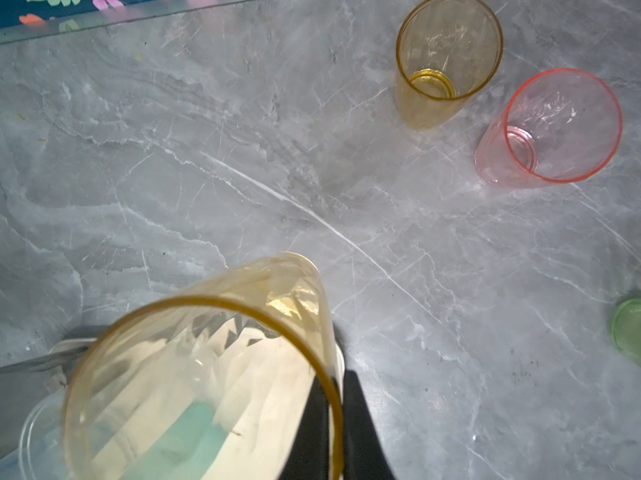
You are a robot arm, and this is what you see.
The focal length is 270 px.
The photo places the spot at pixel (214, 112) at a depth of 13.4 inches.
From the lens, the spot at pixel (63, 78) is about 14.8 inches away.
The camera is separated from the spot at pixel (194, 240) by 13.6 inches.
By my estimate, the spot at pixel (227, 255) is 13.3 inches from the camera.
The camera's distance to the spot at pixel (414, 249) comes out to 11.8 inches.
